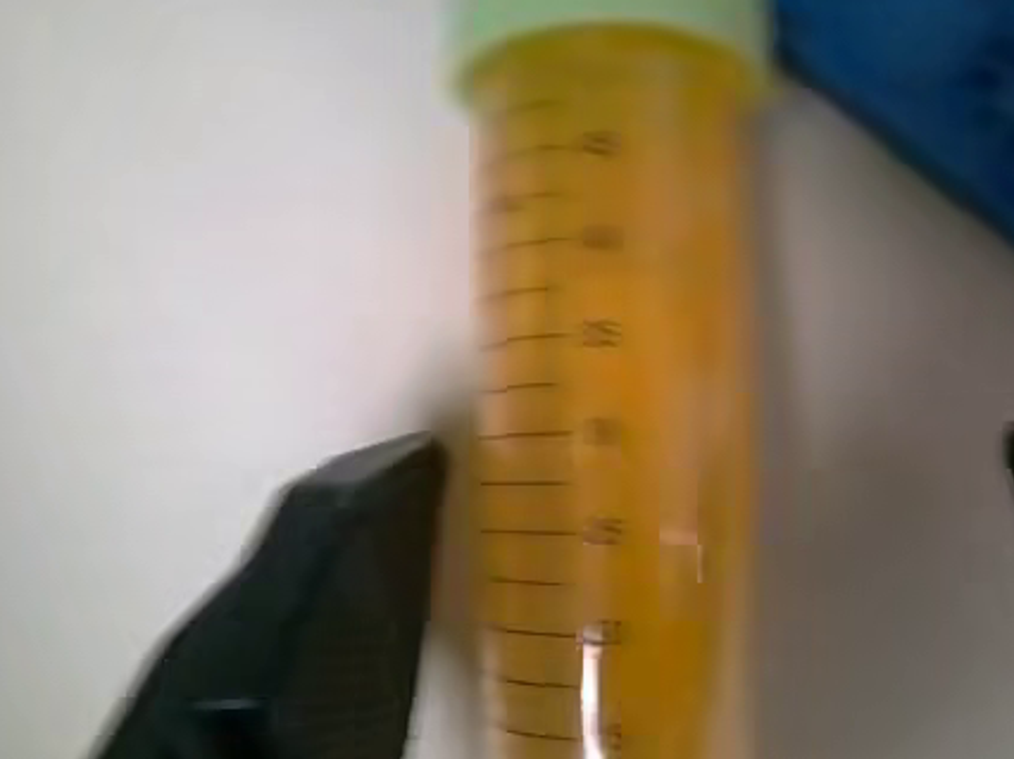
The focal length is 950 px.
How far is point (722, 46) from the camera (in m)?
0.09
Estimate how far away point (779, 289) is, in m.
0.12
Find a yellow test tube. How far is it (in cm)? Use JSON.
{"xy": [615, 27], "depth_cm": 9.0}
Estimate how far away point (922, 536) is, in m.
0.11
